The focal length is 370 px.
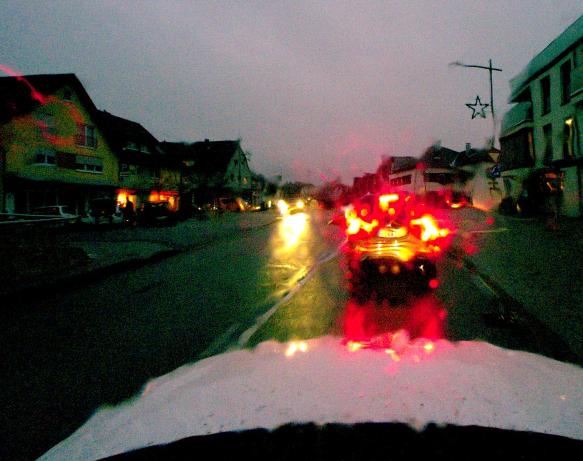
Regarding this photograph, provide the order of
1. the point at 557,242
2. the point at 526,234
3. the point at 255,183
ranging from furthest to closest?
1. the point at 255,183
2. the point at 526,234
3. the point at 557,242

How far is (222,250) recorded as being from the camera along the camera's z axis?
38.7 feet

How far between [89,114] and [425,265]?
38749 mm

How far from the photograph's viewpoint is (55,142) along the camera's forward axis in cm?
3451

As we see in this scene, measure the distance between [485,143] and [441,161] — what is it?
1937 inches

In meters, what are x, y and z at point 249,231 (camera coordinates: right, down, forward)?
(-1.78, -0.01, 18.25)

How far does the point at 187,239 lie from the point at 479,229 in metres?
11.2

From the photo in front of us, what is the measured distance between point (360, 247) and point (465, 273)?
2.26m

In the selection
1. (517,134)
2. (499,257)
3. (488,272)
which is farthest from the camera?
(517,134)

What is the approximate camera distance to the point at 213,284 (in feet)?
24.0

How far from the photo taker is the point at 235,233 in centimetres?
1704

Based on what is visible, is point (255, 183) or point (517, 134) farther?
point (255, 183)

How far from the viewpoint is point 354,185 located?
22192 mm

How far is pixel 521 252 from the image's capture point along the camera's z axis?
27.9ft

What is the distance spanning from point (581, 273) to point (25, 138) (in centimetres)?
3671

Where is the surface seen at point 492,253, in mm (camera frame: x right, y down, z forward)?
(5125, 621, 8794)

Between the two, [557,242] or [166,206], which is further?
[166,206]

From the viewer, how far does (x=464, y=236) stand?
1192 cm

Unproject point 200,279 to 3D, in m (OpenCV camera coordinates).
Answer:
(-1.65, 0.89, 7.76)

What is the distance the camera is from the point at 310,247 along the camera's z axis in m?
12.0

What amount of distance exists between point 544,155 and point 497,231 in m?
12.8

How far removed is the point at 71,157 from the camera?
118ft
